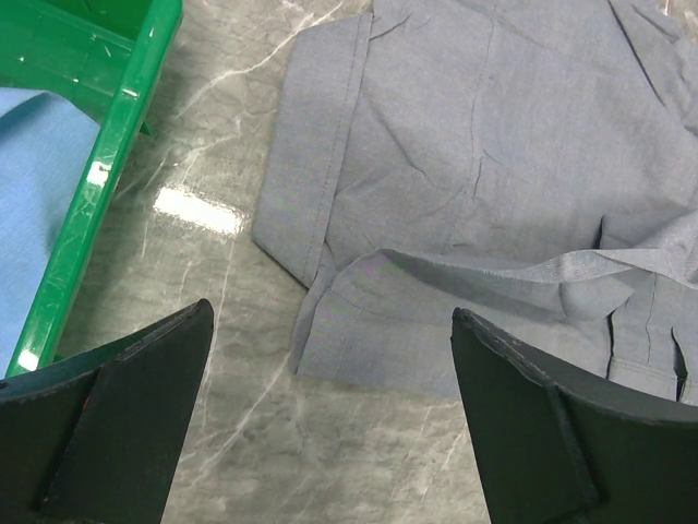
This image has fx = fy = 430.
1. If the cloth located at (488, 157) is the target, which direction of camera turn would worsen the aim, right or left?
left
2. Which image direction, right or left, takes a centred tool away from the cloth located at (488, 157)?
left
